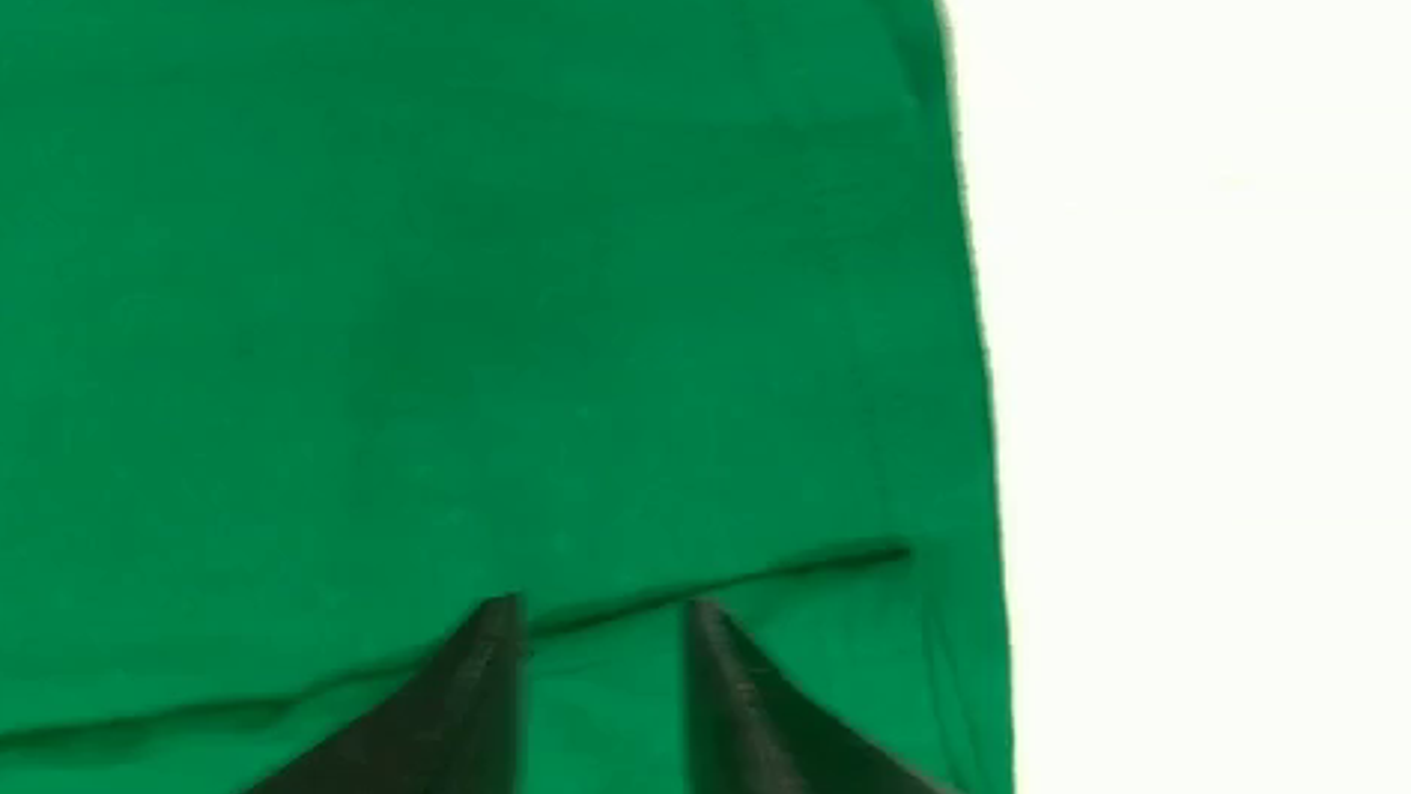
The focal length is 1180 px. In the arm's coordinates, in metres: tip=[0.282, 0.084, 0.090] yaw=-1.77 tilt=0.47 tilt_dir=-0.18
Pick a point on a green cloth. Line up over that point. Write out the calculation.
Green cloth: at (234, 198)
Where the gripper would land: (608, 405)
Offset right in the picture ≈ -0.066 m
Offset up in the picture ≈ 0.040 m
Picture right, in the arm's axes = (cos(yaw), sin(yaw)) = (cos(-1.77), sin(-1.77)) = (-0.198, -0.980)
Picture up, in the arm's axes = (-sin(yaw), cos(yaw)) = (0.980, -0.198)
Move = offset right · picture right + offset up · picture up = -0.066 · (-0.198, -0.980) + 0.040 · (0.980, -0.198) = (0.052, 0.057) m
Target = tip + move = (0.282, 0.084) + (0.052, 0.057) = (0.334, 0.141) m
Length of the move = √(0.052² + 0.057²) = 0.077 m
Already lined up (within 0.02 m)? 0.077 ≥ 0.02, so no
